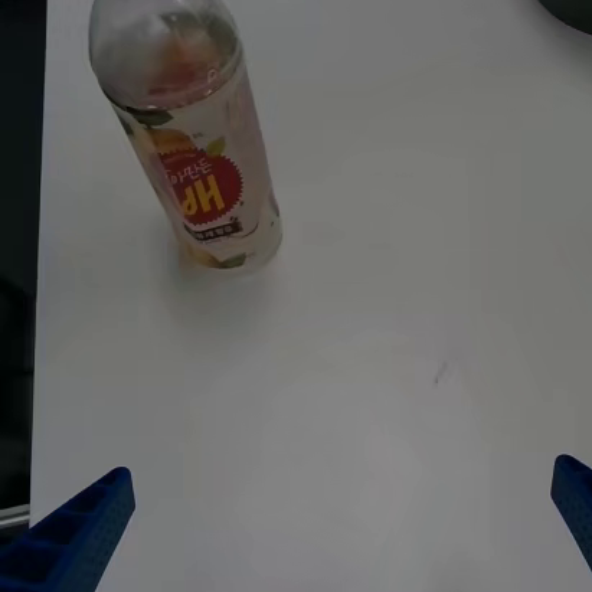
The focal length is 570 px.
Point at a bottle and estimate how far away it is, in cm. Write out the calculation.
Position in the image: (176, 72)
Opposite edges: (111, 104), (240, 39)
Size in the image = √((240 - 111)² + (104 - 39)²) = 144 px
Physical size ≈ 6.3 cm
Depth = focal length · physical size / size in the image = 570 · 6.3 / 144 = 24.9 cm
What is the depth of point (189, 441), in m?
0.306
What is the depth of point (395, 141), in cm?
40.8
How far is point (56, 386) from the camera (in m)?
0.323
